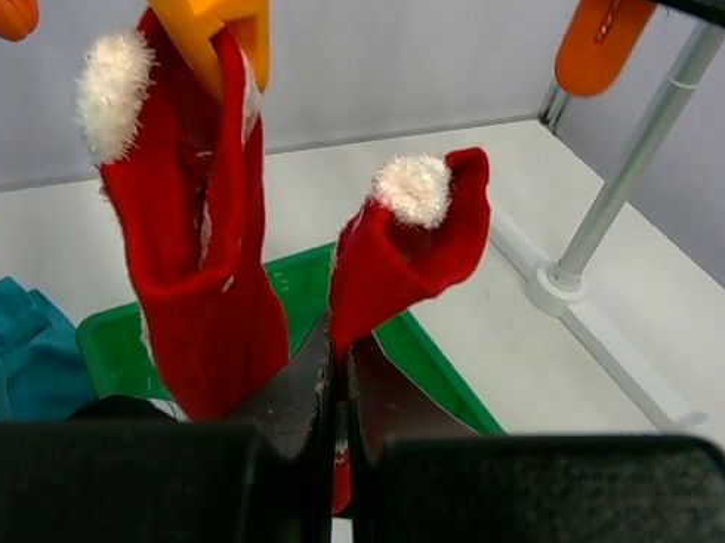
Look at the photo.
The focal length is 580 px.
[request] Depth-wise, which is further back, point [283, 417] or point [367, 173]?
[reply] Point [367, 173], it's more distant.
[request] What's the camera depth reading for point [545, 525]?
[reply] The depth is 32 mm.
[request] Quick one: how much further out is point [222, 213] than point [500, 540]?
[reply] Point [222, 213] is 66 mm farther back.
